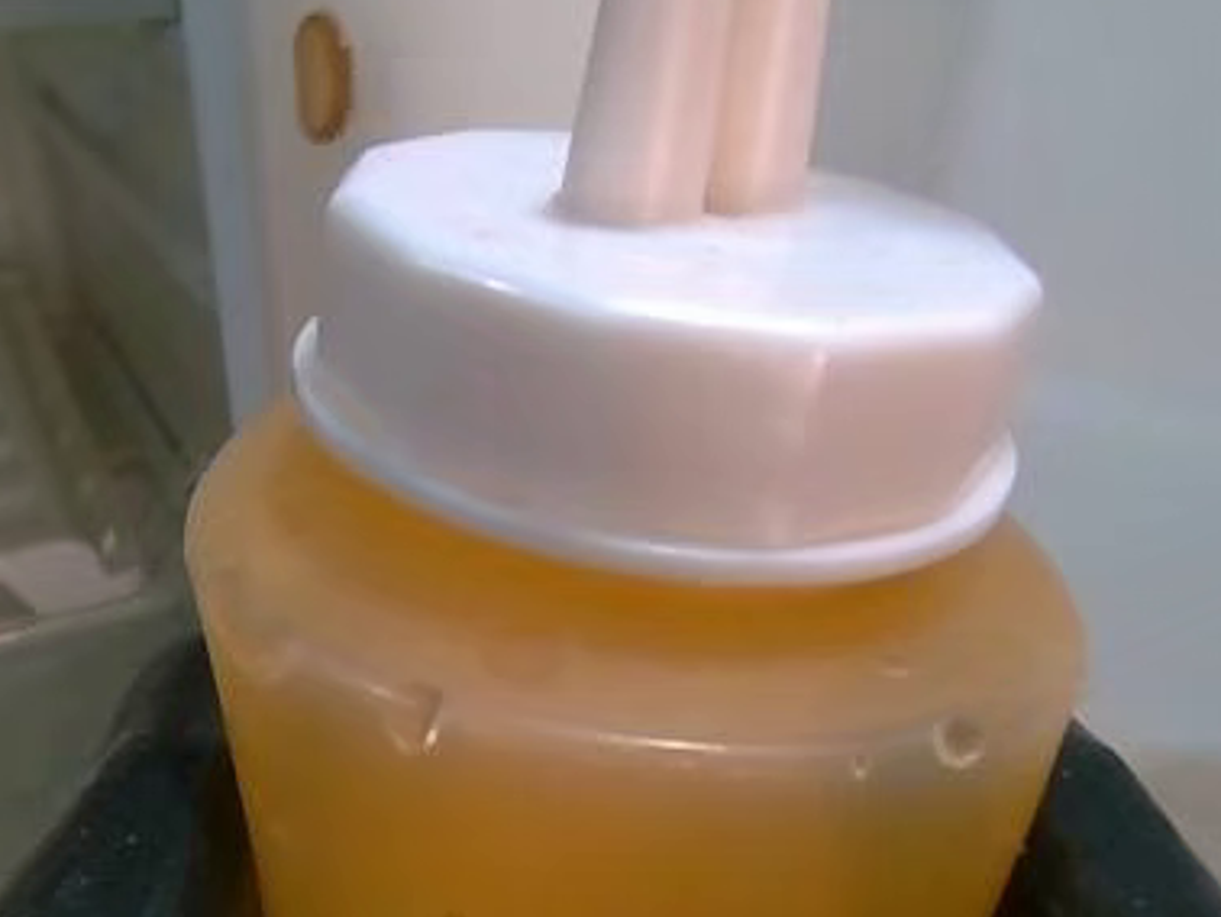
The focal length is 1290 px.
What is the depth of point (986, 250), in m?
0.07
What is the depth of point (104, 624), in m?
0.41
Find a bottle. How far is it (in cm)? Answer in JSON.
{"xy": [647, 657], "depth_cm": 5.7}
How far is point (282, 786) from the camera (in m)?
0.06
